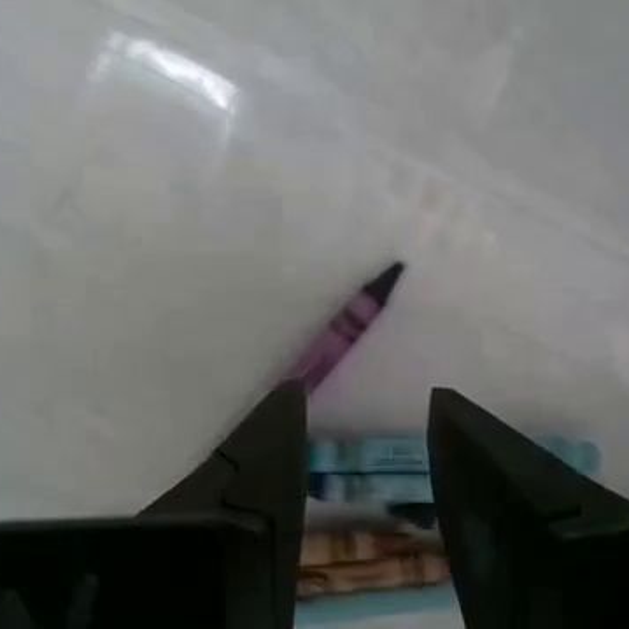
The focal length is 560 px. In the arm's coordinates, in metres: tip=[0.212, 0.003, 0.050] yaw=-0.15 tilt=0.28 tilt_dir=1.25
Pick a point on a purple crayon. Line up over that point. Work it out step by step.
Purple crayon: pixel (354, 318)
Where the gripper would land: (348, 366)
Error right in the picture ≈ 0.001 m
Error up in the picture ≈ 0.013 m
Picture right, in the arm's axes = (cos(yaw), sin(yaw)) = (cos(-0.15), sin(-0.15)) = (0.989, -0.149)
Picture up, in the arm's axes = (-sin(yaw), cos(yaw)) = (0.149, 0.989)
Move = error right × picture right + error up × picture up = 0.001 × (0.989, -0.149) + 0.013 × (0.149, 0.989) = (0.003, 0.013) m
Target = tip + move = (0.212, 0.003) + (0.003, 0.013) = (0.215, 0.016) m
Distance to move = √(0.003² + 0.013²) = 0.013 m
Lined up already (within 0.02 m)? 0.013 < 0.02, so yes
